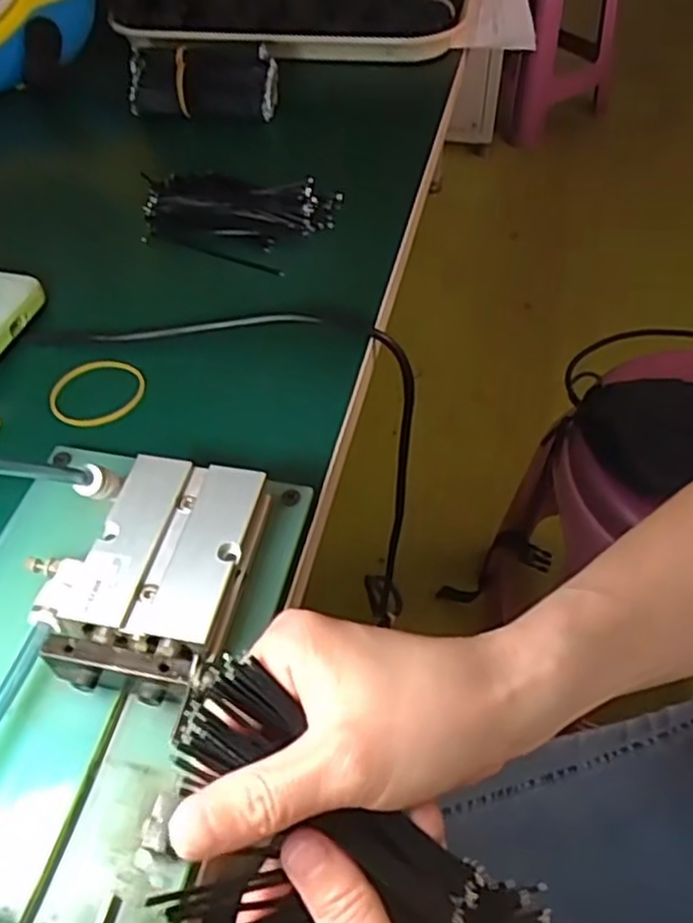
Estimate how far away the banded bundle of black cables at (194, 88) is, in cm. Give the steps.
Endpoints: (129, 74), (278, 80)
True size: about 11.1 cm
Size in pixels = sqrt((278 - 129)^2 + (80 - 74)^2) = 149 px
Focal length: about 730 px
Distance from the camera = focal length * true size / size in pixels = 730 * 11.1 / 149 = 54.4 cm
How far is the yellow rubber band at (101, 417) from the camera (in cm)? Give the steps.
Endpoints: (49, 410), (145, 377)
True size: about 5.0 cm
Size in pixels = sqrt((145 - 49)^2 + (410 - 377)^2) = 102 px
Distance from the camera = focal length * true size / size in pixels = 730 * 5.0 / 102 = 35.8 cm
